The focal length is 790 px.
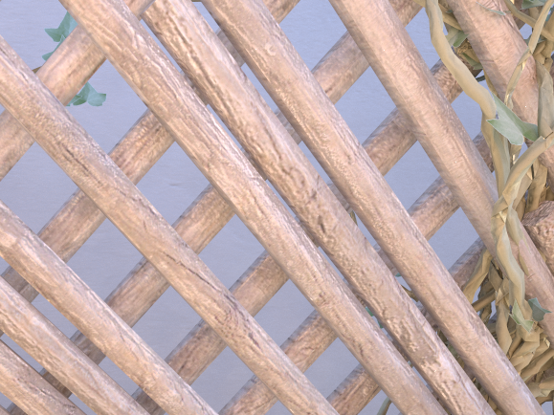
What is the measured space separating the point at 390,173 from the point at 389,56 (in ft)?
5.22

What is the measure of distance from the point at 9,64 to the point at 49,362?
0.21 metres

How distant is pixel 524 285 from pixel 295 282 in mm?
232

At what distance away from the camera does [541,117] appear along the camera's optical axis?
0.73 m

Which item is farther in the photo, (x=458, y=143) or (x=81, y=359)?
(x=458, y=143)

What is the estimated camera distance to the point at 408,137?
80cm

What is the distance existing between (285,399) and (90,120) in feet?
4.86

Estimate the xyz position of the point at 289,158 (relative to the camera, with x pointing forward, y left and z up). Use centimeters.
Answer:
(69, -1, 3)

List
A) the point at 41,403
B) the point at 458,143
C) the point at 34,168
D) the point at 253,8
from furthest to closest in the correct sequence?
the point at 34,168 → the point at 458,143 → the point at 253,8 → the point at 41,403

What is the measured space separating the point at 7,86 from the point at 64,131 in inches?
1.8

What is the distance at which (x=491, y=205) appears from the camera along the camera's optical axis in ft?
2.51

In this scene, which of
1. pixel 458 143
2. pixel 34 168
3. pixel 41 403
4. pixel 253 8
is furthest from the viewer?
pixel 34 168

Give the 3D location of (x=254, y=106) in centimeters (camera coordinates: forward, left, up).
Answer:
(67, 2, 7)

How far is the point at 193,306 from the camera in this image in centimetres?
67

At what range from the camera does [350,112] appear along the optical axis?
7.39 feet

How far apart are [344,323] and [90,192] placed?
246 millimetres

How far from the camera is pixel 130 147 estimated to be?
70cm

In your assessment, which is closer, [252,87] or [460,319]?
[252,87]

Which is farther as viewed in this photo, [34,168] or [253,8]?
[34,168]

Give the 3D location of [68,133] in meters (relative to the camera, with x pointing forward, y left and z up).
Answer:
(0.62, 0.15, 0.05)

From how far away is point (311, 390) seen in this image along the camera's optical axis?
713 millimetres

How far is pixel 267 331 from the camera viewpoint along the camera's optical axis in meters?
2.22

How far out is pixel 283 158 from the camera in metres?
0.68
